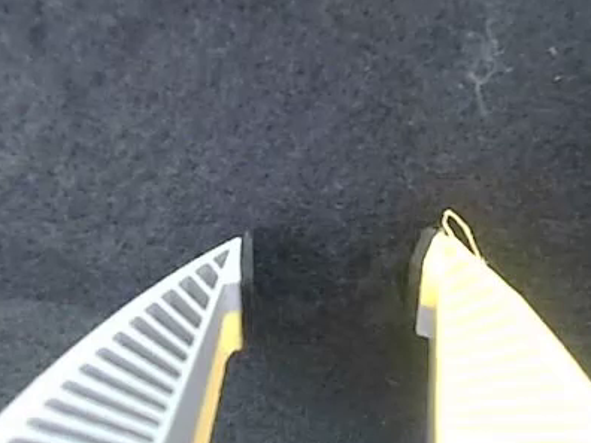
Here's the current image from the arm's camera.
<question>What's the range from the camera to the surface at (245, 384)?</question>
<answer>The z-distance from the camera to the surface at (245, 384) is 13.1 cm.</answer>
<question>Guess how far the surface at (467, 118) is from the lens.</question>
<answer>The surface at (467, 118) lies at roughly 10.9 cm from the camera.</answer>
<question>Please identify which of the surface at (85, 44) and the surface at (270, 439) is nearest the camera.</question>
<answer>When the surface at (85, 44) and the surface at (270, 439) are compared by distance to the camera, the closer is the surface at (85, 44).</answer>
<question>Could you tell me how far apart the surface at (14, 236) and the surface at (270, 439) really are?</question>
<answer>The actual distance between the surface at (14, 236) and the surface at (270, 439) is close to 6.1 cm.</answer>
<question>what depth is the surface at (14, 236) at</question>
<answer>In this image, the depth of the surface at (14, 236) is roughly 12.1 cm.</answer>
